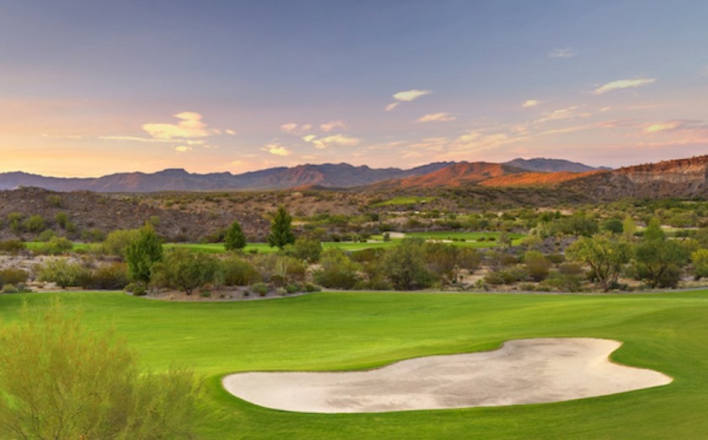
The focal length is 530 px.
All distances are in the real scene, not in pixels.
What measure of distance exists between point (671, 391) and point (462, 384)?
461 centimetres

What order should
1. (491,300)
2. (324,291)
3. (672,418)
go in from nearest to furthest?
(672,418) → (491,300) → (324,291)

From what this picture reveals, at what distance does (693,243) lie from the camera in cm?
4772

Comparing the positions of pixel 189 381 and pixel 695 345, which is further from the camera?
pixel 695 345

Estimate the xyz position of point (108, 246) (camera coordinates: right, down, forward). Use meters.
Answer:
(-22.54, 2.41, 48.50)

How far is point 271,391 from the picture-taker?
1276 cm

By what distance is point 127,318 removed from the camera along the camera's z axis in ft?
85.3

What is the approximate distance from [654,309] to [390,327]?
35.0 ft

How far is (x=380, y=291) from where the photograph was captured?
35938mm

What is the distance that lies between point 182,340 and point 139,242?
18768 mm

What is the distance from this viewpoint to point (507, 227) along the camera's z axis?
73.1 m

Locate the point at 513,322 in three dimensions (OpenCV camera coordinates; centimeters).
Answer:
(675, 435, 2236)

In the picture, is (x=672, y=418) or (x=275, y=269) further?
(x=275, y=269)

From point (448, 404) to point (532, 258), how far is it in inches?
1442

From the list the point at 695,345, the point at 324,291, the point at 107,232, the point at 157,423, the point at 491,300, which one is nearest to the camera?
the point at 157,423

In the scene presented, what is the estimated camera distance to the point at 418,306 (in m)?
29.3

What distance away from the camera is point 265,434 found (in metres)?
10.2

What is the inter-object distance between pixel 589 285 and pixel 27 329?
39.6 m

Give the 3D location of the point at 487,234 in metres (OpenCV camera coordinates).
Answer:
(18.05, 1.96, 71.75)

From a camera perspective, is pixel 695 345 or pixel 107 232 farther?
pixel 107 232

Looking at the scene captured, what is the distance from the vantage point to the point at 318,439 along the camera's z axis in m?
9.88

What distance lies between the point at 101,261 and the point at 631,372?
44161 millimetres

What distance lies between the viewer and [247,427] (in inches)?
415
